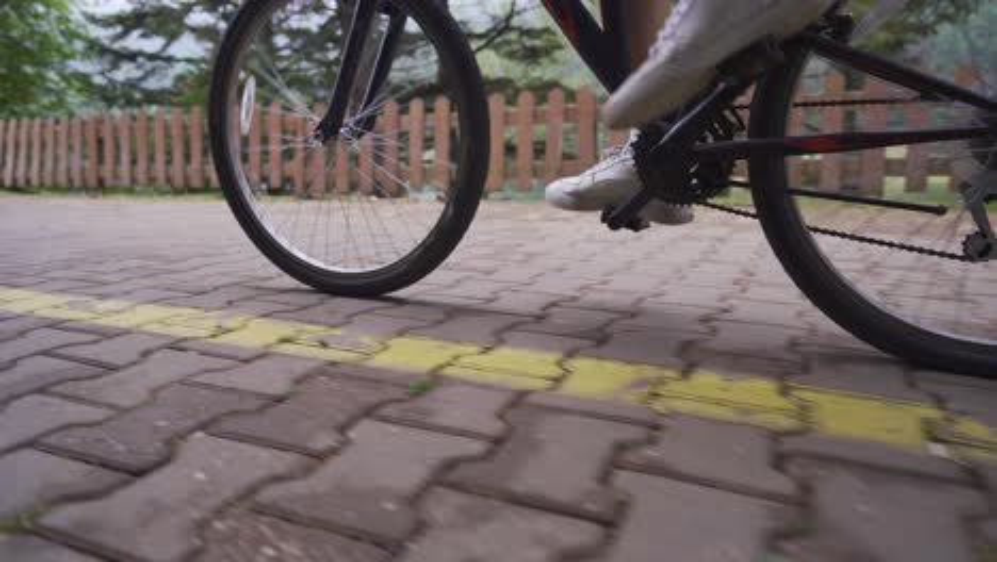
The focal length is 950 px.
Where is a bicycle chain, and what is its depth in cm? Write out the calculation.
Position in the image: (840, 230)
Endpoints: (733, 107), (970, 260)
Size in the image = √((970 - 733)² + (260 - 107)²) = 282 px
Real size ≈ 44.9 cm
Depth = focal length × real size / size in the image = 950 × 44.9 / 282 = 151.3 cm
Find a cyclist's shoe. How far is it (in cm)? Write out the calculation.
Position in the image: (612, 190)
Endpoints: (550, 184), (691, 209)
Size in the image = √((691 - 550)² + (209 - 184)²) = 143 px
Real size ≈ 25.2 cm
Depth = focal length × real size / size in the image = 950 × 25.2 / 143 = 167.4 cm
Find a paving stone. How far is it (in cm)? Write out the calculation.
Position in the image: (369, 482)
Endpoints: (265, 509), (478, 441)
Size in the image = √((478 - 265)² + (509 - 441)²) = 224 px
Real size ≈ 25.2 cm
Depth = focal length × real size / size in the image = 950 × 25.2 / 224 = 106.9 cm
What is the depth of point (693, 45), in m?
1.353
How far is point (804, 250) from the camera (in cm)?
147.1
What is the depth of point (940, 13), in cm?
159.3
